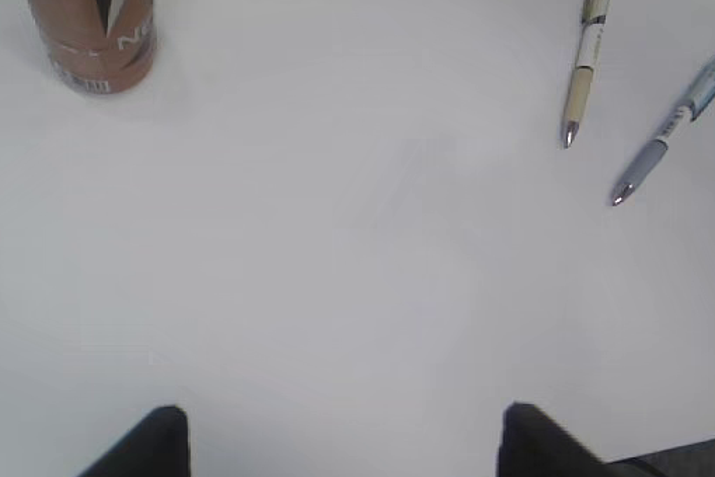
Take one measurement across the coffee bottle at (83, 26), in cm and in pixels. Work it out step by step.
Physical size ≈ 5.1 cm
Endpoints: (39, 26), (153, 26)
Size in pixels = 153 − 39 = 114 px
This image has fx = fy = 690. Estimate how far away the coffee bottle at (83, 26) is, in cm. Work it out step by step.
Distance = focal length × physical size / size in pixels = 690 × 5.1 / 114 = 30.9 cm
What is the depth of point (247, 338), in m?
0.376
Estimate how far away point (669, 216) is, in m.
0.459
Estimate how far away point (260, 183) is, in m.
0.392
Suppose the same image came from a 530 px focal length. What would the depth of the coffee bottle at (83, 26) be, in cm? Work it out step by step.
Distance = focal length × physical size / size in pixels = 530 × 5.1 / 114 = 23.7 cm
